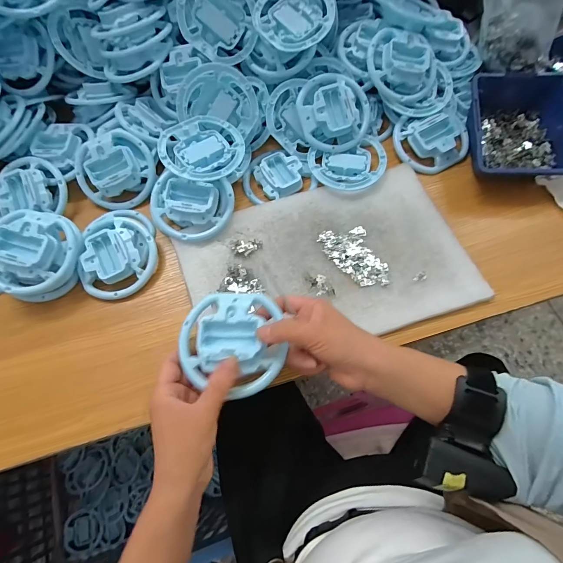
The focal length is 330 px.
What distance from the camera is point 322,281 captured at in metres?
0.393

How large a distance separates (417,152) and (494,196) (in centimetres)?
11.8

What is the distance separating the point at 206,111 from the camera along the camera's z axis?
1.440ft

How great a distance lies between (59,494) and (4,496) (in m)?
0.134

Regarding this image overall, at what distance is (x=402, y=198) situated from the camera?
1.456ft

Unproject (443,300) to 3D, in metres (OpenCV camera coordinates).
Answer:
(0.188, 0.022, 0.387)

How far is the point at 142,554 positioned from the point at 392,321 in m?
0.305

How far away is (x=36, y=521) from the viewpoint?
871mm

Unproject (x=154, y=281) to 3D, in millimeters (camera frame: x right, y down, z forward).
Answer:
(-161, 0, 423)

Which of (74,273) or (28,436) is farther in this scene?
(74,273)

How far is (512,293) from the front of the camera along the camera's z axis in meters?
0.395

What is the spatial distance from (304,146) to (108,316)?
343 mm

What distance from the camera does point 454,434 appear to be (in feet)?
0.872

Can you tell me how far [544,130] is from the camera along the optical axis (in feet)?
1.441

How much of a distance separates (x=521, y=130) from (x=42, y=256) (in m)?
0.630

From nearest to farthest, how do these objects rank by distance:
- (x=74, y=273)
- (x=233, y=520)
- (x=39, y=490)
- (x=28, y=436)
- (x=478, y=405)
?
(x=478, y=405)
(x=28, y=436)
(x=74, y=273)
(x=233, y=520)
(x=39, y=490)

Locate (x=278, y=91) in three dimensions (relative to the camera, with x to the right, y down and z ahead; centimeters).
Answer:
(-0.4, -25.6, 44.8)

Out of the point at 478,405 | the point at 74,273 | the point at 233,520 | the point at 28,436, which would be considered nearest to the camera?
the point at 478,405

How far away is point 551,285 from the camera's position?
0.404m

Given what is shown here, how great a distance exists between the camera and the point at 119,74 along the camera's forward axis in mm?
463

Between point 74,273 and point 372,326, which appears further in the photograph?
point 74,273

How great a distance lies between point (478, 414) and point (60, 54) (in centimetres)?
64.2

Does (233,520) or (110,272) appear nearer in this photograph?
(110,272)
